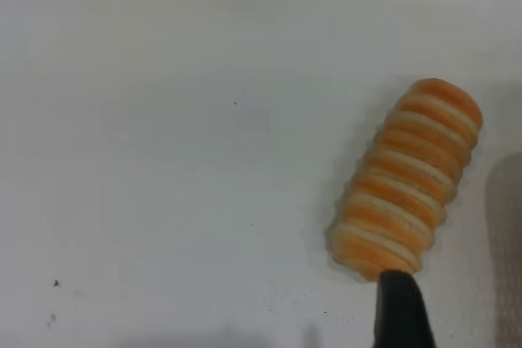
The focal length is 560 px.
Need to know how long the striped bread near 406,180 is before moving on. No need to be exact. About 12 centimetres
What width must the gripper clear to close on the striped bread near 406,180? No need to be exact. About 5 centimetres
The striped bread near 406,180 — depth? No need to be exact. About 31 centimetres
